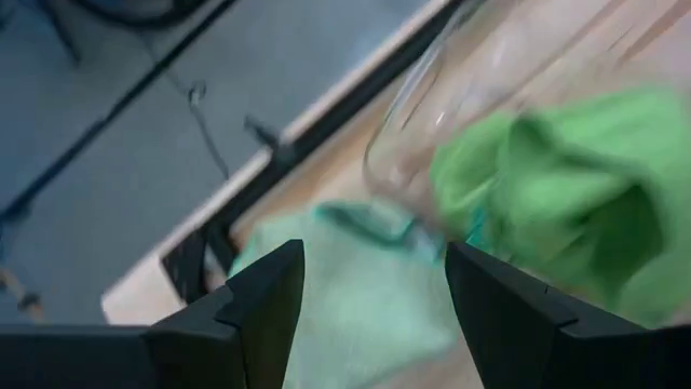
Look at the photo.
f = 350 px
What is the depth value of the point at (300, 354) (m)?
0.265 m

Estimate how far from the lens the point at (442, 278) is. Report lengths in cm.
25.1 cm

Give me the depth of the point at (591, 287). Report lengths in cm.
22.8 cm

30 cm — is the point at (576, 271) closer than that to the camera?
Yes

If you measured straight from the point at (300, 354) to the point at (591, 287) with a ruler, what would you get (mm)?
209 mm

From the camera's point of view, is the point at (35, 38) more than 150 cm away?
Yes

